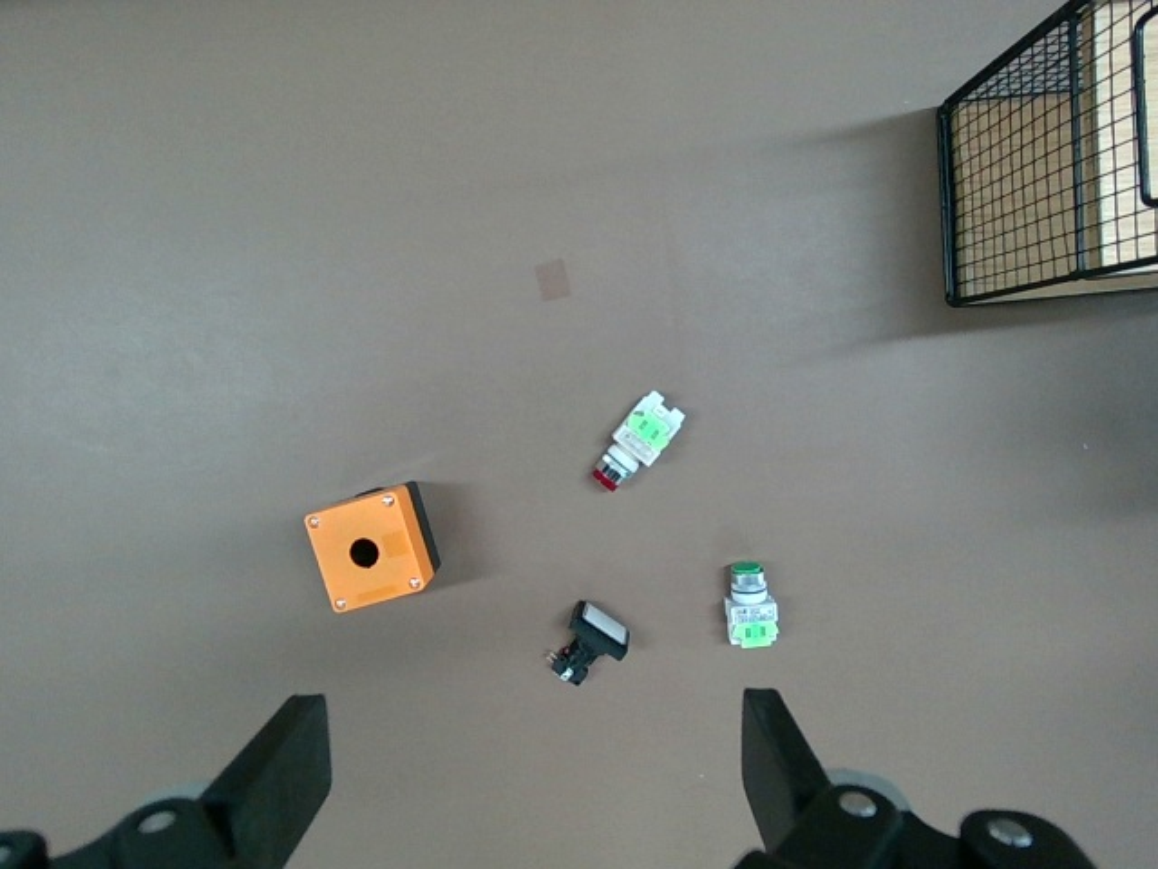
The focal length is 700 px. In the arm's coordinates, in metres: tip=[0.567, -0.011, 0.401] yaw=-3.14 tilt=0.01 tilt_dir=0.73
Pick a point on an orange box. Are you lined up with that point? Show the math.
Orange box: at (371, 542)
Where the gripper would land: (578, 470)
Gap right in the image: about -0.153 m
Gap up in the image: about -0.044 m
Image right, in the arm's axes = (cos(yaw), sin(yaw)) = (cos(-3.14), sin(-3.14)) = (-1.000, -0.002)
Image up, in the arm's axes = (-sin(yaw), cos(yaw)) = (0.002, -1.000)
Move = gap right * image right + gap up * image up = -0.153 * (-1.000, -0.002) + (-0.044) * (0.002, -1.000) = (0.153, 0.044) m
New position = tip + move = (0.567, -0.011) + (0.153, 0.044) = (0.720, 0.033) m
Distance to move = sqrt(0.153^2 + 0.044^2) = 0.159 m
Lined up (within 0.02 m)? 0.159 >= 0.02, so no
